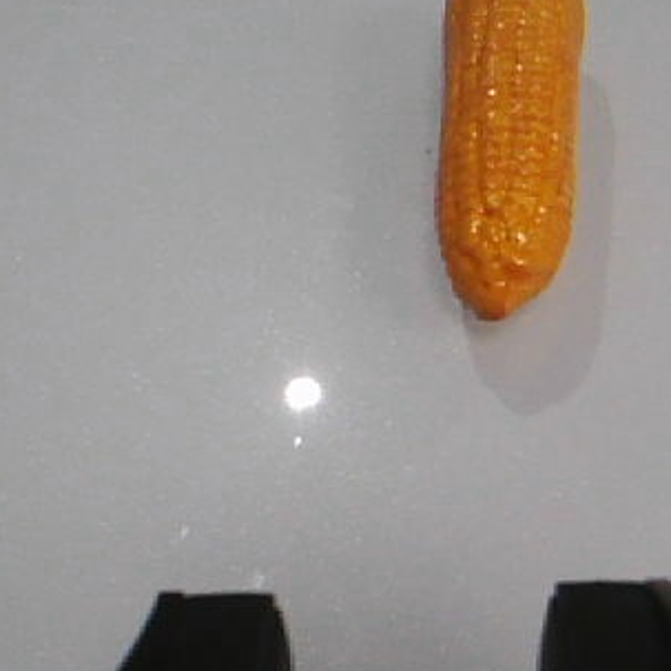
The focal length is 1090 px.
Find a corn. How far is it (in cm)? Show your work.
Position in the image: (514, 23)
Endpoints: (442, 124), (577, 131)
Span in pixels = sqrt((577 - 442)^2 + (131 - 124)^2) = 135 px
Actual span ≈ 3.9 cm
Depth = focal length * actual span / span in pixels = 1090 * 3.9 / 135 = 31.5 cm
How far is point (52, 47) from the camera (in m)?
0.40
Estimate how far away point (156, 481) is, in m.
0.30
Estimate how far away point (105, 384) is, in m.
0.32
